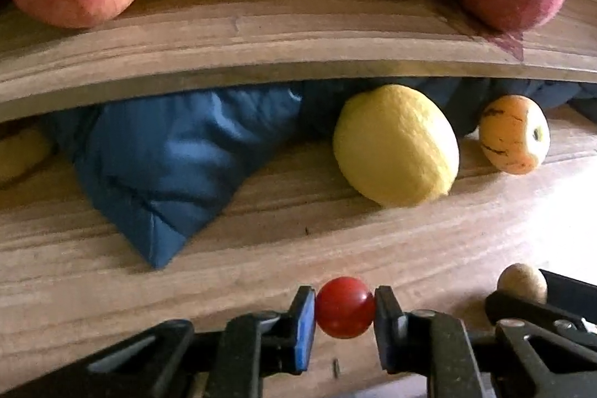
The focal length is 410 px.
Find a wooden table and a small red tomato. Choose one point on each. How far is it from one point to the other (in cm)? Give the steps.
Wooden table: pixel (37, 290), depth ≈ 13.9 cm
Small red tomato: pixel (345, 308), depth ≈ 13.6 cm
Offset across the image ≈ 13.5 cm
Depth offset = 13.9 - 13.6 = 0.3 cm
Straight-line distance = sqrt(offset across the image^2 + depth offset^2) = sqrt(13.5^2 + 0.3^2) = 13.5 cm
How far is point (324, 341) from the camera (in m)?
0.168
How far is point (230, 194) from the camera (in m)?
0.183
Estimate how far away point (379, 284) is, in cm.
18.8
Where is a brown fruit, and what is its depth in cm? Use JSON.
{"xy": [521, 282], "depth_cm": 18.0}
